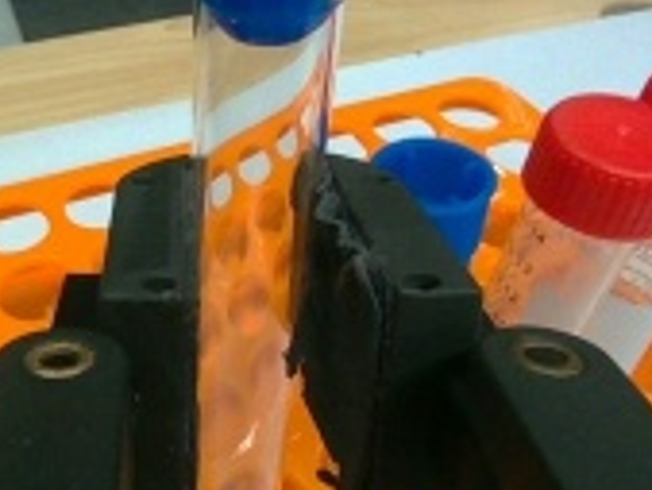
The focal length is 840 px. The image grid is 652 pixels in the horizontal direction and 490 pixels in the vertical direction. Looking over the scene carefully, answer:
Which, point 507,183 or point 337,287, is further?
point 507,183

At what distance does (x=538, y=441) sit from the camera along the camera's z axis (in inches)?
2.54

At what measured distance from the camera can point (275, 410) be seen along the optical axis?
0.095 m

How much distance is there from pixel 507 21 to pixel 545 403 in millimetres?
399

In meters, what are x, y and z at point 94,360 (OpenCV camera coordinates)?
(-0.020, 0.010, 0.069)

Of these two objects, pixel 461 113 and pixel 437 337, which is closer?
pixel 437 337

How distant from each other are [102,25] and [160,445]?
5.263 feet

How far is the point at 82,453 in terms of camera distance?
0.059m

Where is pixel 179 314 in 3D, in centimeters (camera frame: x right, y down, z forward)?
(-1.3, 0.6, 7.5)

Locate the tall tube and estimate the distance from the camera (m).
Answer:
(264, 125), 0.075 m

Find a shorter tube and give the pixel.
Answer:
(434,190)

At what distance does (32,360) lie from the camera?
0.069 meters

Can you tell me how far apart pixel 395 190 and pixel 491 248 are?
0.124 m

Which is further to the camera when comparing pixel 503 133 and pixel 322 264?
pixel 503 133

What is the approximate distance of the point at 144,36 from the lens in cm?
39.5

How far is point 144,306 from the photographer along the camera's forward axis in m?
0.074

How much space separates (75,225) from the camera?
198mm

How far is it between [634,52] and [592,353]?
34.4 cm

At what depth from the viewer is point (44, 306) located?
184 mm
